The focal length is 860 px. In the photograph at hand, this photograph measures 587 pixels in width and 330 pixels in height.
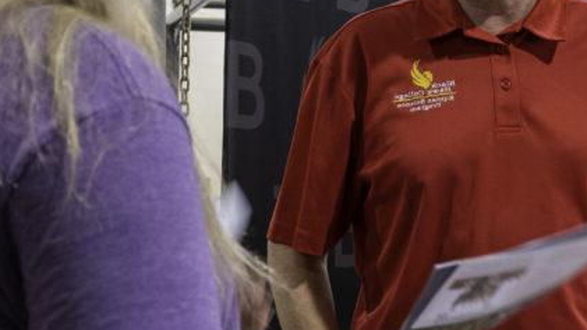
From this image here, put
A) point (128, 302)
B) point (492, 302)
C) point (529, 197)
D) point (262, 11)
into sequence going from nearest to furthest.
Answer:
point (128, 302)
point (492, 302)
point (529, 197)
point (262, 11)

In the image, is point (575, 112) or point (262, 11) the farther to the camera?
point (262, 11)

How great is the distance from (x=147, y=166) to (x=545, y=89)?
112 centimetres

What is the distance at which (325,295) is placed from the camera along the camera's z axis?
164 cm

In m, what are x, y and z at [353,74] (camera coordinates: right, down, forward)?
(0.11, -0.17, 1.59)

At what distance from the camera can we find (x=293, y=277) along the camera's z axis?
1.62 m

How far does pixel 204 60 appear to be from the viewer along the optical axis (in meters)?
4.50

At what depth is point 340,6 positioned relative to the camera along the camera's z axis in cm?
207

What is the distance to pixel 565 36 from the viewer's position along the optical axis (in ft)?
5.09

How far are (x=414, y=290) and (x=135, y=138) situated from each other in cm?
99

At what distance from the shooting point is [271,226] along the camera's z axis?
163 cm

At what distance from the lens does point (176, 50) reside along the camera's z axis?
9.37 feet

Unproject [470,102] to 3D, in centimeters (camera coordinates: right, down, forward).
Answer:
(30, -11, 147)

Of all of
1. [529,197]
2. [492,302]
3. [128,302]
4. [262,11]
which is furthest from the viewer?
[262,11]

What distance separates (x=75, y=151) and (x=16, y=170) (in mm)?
36

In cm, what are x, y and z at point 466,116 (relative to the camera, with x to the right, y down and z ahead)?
(29, -8, 146)

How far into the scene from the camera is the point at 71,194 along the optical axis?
482 millimetres

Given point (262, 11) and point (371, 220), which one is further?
point (262, 11)

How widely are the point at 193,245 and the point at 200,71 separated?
13.2 ft

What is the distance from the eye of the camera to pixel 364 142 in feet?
5.04

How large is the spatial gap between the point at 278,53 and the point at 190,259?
4.84 feet

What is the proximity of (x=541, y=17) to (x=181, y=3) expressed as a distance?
1011 mm
